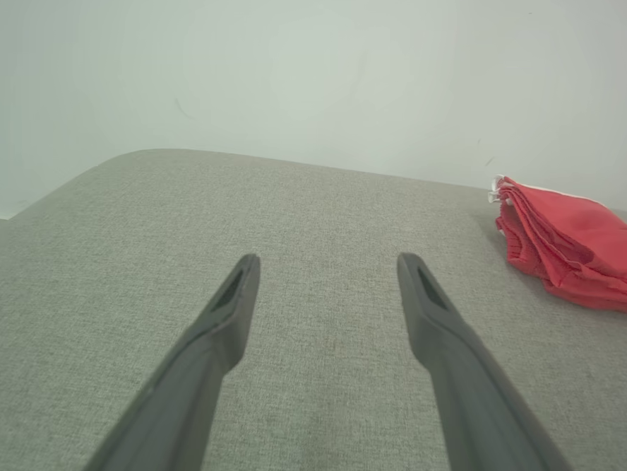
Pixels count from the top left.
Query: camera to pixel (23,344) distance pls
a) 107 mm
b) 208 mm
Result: b) 208 mm
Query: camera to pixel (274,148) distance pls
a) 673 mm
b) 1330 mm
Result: a) 673 mm
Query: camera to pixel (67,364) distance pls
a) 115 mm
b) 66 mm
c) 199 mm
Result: c) 199 mm
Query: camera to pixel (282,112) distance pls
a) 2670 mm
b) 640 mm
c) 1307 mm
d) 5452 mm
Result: b) 640 mm
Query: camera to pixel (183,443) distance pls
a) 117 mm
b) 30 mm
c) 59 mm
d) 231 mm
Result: c) 59 mm
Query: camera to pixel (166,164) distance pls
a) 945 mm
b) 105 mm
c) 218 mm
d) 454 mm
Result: d) 454 mm
